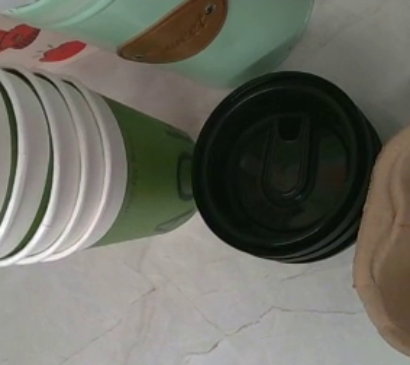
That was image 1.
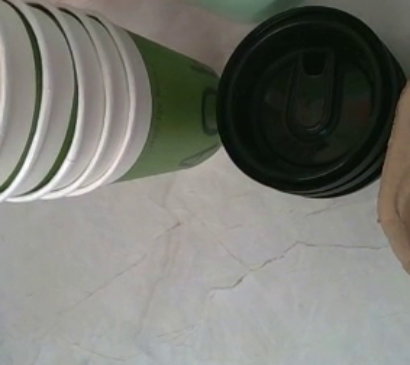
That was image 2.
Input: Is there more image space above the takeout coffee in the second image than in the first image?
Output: no
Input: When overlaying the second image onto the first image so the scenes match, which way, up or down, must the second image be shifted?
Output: down
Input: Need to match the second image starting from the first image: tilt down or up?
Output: down
